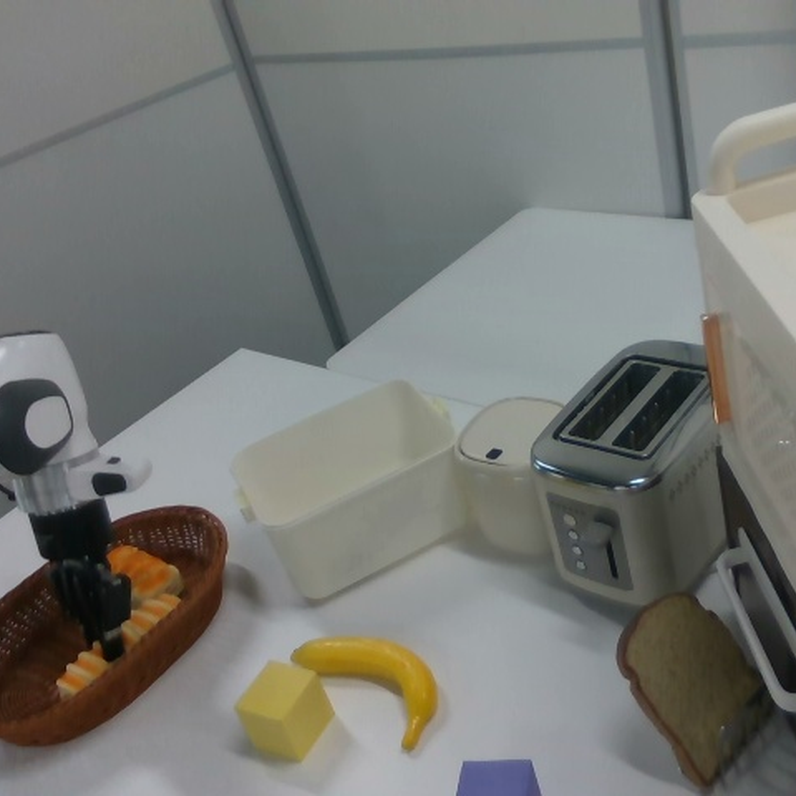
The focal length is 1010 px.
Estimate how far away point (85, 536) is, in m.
1.037
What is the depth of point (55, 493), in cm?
101.2
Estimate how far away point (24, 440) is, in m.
0.918
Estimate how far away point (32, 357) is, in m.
0.981
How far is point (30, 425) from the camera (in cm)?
92.5
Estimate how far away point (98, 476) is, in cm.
102.3
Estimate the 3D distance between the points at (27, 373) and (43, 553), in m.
0.199
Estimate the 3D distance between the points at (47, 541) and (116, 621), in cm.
11.0
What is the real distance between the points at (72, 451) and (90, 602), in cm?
16.5
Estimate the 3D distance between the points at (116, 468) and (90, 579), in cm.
12.3
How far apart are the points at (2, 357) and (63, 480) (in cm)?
13.6
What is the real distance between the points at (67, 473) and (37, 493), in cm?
3.5
